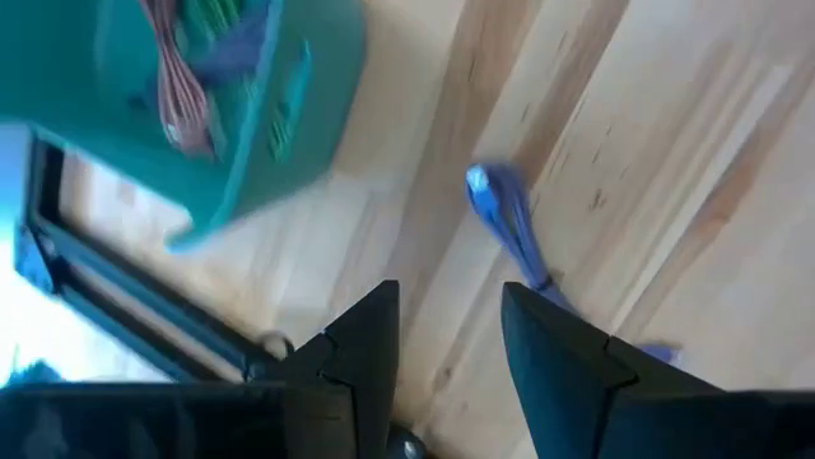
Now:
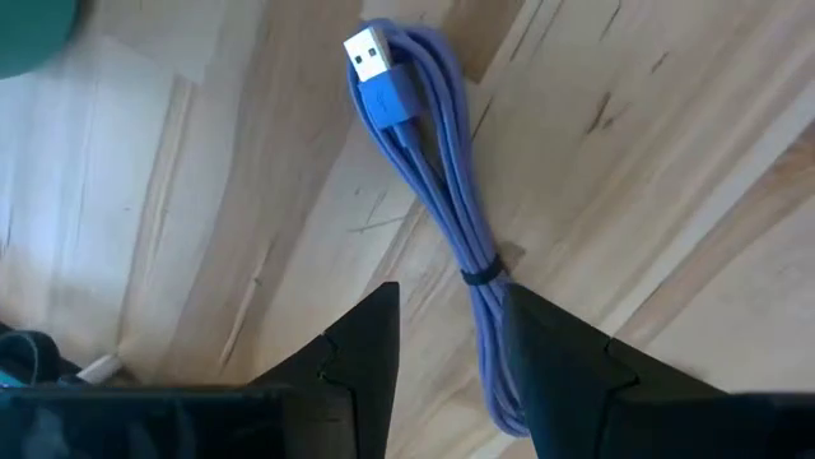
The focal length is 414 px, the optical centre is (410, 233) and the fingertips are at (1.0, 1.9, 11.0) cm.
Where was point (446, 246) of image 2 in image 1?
[519, 273]
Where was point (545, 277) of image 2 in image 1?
[578, 288]
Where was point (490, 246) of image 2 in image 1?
[544, 271]
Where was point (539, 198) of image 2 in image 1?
[570, 244]
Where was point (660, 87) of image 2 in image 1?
[626, 185]
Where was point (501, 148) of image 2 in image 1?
[547, 219]
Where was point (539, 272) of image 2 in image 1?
[574, 285]
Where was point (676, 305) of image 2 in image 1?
[659, 298]
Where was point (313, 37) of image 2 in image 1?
[448, 167]
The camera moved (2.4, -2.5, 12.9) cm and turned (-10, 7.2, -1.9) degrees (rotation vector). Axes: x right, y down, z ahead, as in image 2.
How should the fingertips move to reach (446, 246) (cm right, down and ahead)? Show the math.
Same point in image 1: (519, 273)
Lens distortion: small
Corrected for the turn = (519, 273) rotated by (10, -7.2, 1.9) degrees = (464, 203)
Parallax in y = 203 − 246 = -43 px
Pixels from centre = 203 − 233 = -30 px
Depth = (focal length × move down − pixels from centre × move ahead) ÷ parallax = (414 × (-2.5) − (-30) × 12.9) ÷ (-43) = (-1035 − (-387)) ÷ (-43) = -648 ÷ (-43) = 15.1 cm
Right of the camera = (x − centre x) × depth ÷ focal length = (446 − 410) × 15.1 ÷ 414 = 1.3 cm
Down from the camera = (y − centre y) × depth ÷ focal length = (246 − 233) × 15.1 ÷ 414 = 0.5 cm
Offset = (right, down, depth) − fingertips = (1.3, 0.5, 15.1) − (1.0, 1.9, 11.0) = (0.3, -1.4, 4.1) cm
Between the fingers? no
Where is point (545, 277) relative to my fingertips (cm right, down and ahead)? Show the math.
Same point in image 1: (578, 288)
Lens distortion: small
Corrected for the turn = (578, 288) rotated by (10, -7.2, 1.9) degrees = (518, 219)
Parallax in y = 219 − 277 = -58 px
Pixels from centre = 219 − 233 = -14 px
Depth = (focal length × move down − pixels from centre × move ahead) ÷ parallax = (414 × (-2.5) − (-14) × 12.9) ÷ (-58) = (-1035 − (-180.6)) ÷ (-58) = -854.4 ÷ (-58) = 14.7 cm
Right of the camera = (x − centre x) × depth ÷ focal length = (545 − 410) × 14.7 ÷ 414 = 4.8 cm
Down from the camera = (y − centre y) × depth ÷ focal length = (277 − 233) × 14.7 ÷ 414 = 1.6 cm
Offset = (right, down, depth) − fingertips = (4.8, 1.6, 14.7) − (1.0, 1.9, 11.0) = (3.8, -0.3, 3.7) cm
Between the fingers? no
